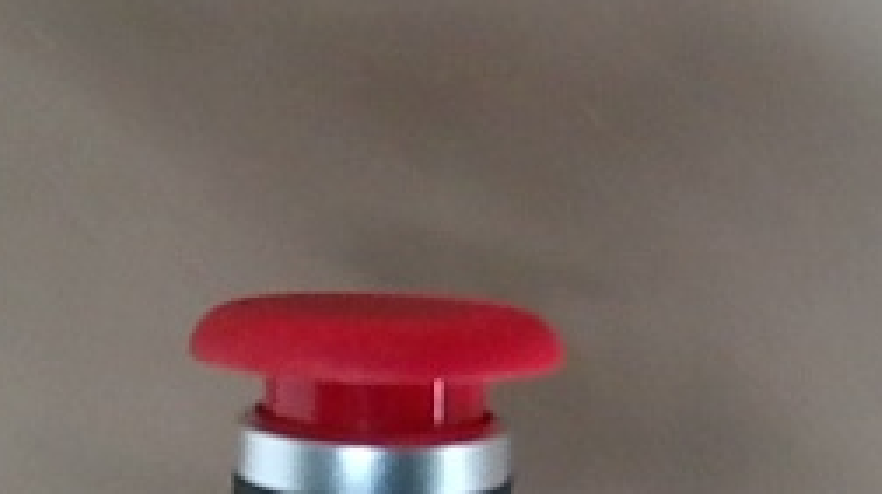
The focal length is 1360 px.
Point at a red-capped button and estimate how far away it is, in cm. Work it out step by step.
Position in the image: (365, 369)
Edges: (239, 369), (551, 369)
Size in pixels = 551 - 239 = 312 px
True size ≈ 3.3 cm
Depth = focal length × true size / size in pixels = 1360 × 3.3 / 312 = 14.4 cm
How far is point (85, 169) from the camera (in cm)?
21.0
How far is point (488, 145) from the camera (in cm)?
19.9
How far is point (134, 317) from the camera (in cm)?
21.6
